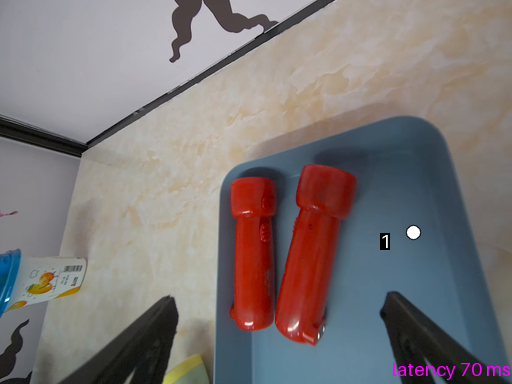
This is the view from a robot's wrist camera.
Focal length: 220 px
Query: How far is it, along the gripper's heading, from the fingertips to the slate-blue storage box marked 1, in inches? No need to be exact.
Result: The slate-blue storage box marked 1: 3 in.
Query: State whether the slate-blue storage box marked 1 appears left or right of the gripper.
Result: From what I can see, right.
